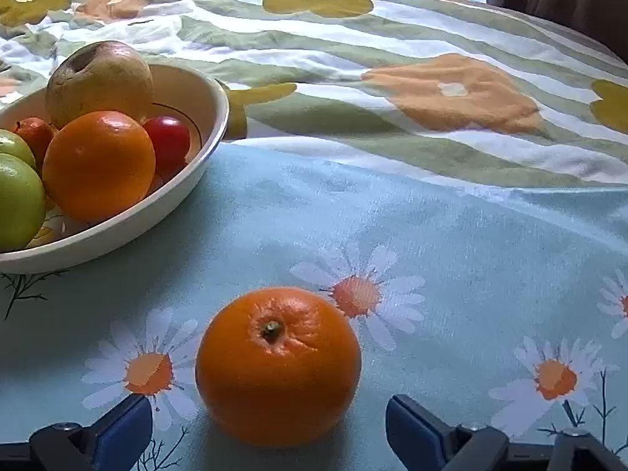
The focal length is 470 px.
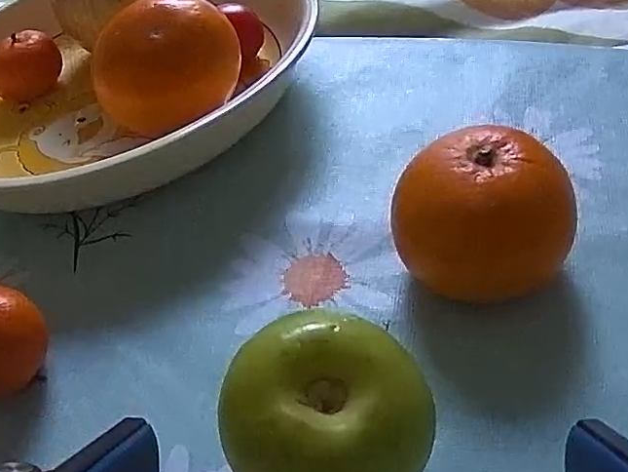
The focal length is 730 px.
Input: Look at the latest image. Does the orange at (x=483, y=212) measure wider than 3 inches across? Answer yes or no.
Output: no
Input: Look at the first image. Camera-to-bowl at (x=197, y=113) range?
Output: 10.9 inches, roughly.
